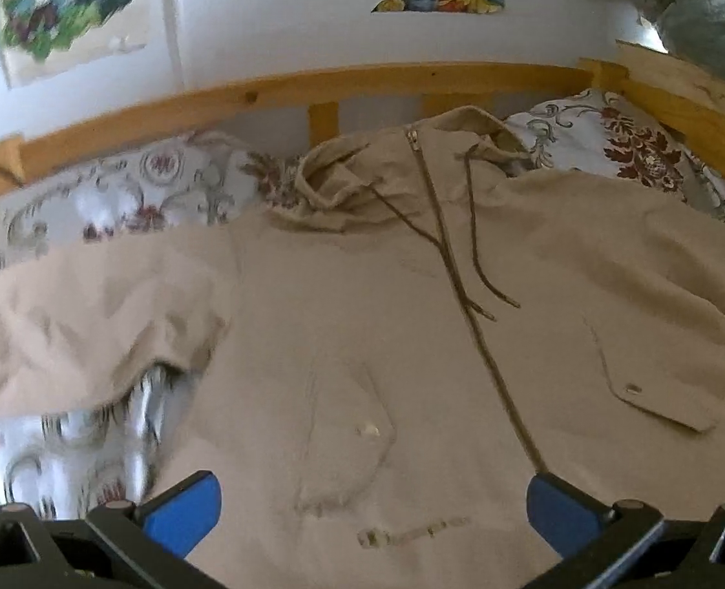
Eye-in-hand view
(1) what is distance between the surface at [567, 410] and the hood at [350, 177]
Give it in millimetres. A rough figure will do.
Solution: 377 mm
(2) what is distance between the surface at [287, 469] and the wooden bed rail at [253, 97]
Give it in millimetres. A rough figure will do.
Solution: 560 mm
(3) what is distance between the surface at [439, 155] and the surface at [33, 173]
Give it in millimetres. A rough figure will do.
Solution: 621 mm
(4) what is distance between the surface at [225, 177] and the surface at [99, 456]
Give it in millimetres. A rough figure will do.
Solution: 436 mm
